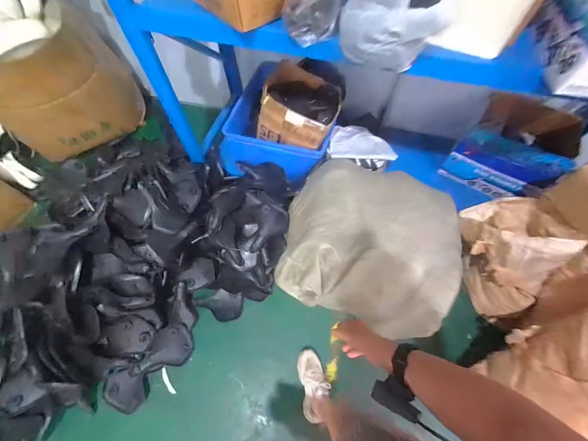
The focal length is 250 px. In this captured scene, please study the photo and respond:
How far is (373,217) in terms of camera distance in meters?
0.918

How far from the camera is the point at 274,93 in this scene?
1.241 m

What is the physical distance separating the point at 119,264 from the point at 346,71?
1.665 m

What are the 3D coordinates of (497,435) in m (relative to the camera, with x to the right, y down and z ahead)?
(0.215, 0.227, 0.266)

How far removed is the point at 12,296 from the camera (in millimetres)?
1021

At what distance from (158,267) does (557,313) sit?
147.4 centimetres

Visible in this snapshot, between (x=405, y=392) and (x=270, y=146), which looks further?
(x=270, y=146)

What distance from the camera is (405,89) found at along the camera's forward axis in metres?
1.490

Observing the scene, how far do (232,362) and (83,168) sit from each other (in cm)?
145.1

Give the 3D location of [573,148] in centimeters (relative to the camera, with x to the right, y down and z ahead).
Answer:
(145.5, -37.3, 131.3)

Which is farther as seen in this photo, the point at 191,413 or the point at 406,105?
the point at 406,105

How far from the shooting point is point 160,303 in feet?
3.618

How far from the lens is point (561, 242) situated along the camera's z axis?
0.814 meters

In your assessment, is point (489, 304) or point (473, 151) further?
point (473, 151)

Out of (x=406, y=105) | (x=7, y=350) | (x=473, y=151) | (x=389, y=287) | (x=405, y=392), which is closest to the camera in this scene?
(x=405, y=392)

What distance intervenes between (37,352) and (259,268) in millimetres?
904

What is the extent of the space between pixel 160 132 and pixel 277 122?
1.006 m

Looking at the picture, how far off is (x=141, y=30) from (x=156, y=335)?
1164mm

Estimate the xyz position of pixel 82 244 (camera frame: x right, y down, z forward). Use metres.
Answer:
(-0.868, 0.096, 1.034)

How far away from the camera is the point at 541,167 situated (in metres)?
1.125

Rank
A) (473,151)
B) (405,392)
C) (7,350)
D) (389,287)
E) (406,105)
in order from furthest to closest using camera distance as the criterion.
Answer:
(406,105) > (473,151) > (7,350) > (389,287) > (405,392)

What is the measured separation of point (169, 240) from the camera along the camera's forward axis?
1.120 m

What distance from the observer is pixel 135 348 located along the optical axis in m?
1.055
